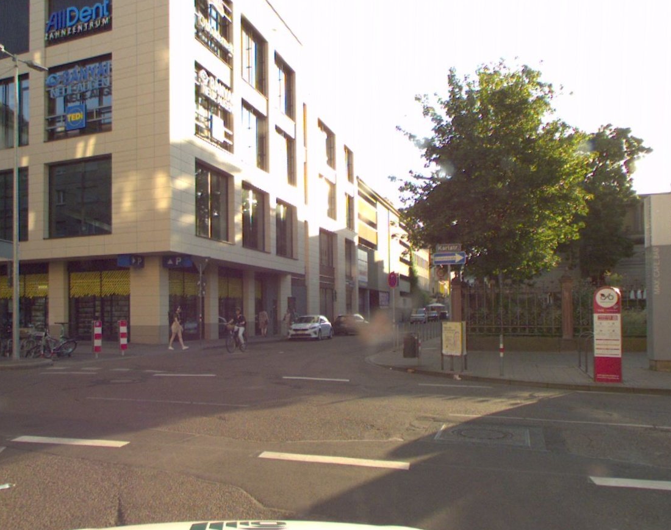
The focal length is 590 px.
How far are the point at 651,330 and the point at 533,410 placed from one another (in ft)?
25.8

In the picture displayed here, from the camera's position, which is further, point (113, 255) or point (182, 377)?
point (113, 255)

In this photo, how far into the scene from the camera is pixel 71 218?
50946 mm

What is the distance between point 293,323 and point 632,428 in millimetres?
28896

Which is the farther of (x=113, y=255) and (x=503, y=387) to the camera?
(x=113, y=255)

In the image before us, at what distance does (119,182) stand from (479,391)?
17.3 metres

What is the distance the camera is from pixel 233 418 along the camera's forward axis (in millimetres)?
8241

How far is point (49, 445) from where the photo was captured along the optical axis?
250 inches

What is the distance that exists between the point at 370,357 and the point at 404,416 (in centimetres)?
1404

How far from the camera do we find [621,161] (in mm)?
59059

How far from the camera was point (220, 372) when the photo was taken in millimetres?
15228

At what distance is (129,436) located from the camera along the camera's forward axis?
6.84 meters

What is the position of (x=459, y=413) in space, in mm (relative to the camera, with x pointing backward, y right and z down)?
(-9251, 1745, 2218)

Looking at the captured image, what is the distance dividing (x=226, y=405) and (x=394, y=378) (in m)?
6.73

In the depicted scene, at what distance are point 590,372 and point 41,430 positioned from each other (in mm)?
13486

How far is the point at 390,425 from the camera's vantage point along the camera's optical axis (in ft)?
26.5

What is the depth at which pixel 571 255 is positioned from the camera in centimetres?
6719

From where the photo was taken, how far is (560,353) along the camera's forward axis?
68.4ft

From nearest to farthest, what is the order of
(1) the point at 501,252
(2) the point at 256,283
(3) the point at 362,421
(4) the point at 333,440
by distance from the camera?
1. (4) the point at 333,440
2. (3) the point at 362,421
3. (1) the point at 501,252
4. (2) the point at 256,283

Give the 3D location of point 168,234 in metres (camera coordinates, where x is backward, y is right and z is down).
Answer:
(-23.07, -6.87, -1.22)

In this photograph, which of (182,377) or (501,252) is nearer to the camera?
(182,377)

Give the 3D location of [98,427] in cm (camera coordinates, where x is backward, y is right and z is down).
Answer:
(-739, -319, 214)

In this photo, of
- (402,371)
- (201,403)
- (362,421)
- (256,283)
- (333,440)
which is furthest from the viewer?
(256,283)
